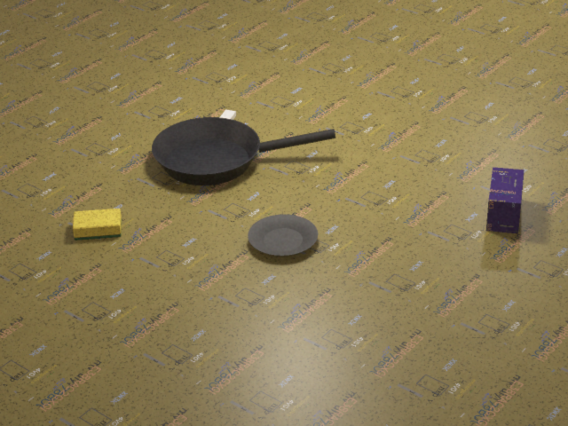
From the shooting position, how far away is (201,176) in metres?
2.702

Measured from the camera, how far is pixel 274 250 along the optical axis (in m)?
2.528

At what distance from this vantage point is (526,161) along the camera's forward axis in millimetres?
2786

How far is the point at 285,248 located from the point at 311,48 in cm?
87.2

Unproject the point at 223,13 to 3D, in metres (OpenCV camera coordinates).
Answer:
(-0.165, -0.540, 3.430)

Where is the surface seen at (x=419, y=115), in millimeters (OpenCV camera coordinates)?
(317, -227, 2958)

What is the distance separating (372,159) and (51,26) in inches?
42.52

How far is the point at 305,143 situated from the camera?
2781 millimetres

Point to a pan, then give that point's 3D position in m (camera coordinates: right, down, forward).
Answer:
(216,149), at (-0.151, -0.143, 2.852)

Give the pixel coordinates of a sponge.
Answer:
(97, 224)

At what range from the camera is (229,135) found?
2881mm

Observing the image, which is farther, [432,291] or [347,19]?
[347,19]

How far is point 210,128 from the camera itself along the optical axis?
2890mm

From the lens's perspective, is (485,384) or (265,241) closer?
(485,384)

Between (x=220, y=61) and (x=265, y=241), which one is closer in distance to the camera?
(x=265, y=241)

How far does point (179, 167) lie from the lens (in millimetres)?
2796

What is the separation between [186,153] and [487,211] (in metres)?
0.707

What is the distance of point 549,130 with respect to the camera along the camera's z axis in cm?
289.0

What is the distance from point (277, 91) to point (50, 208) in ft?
2.223
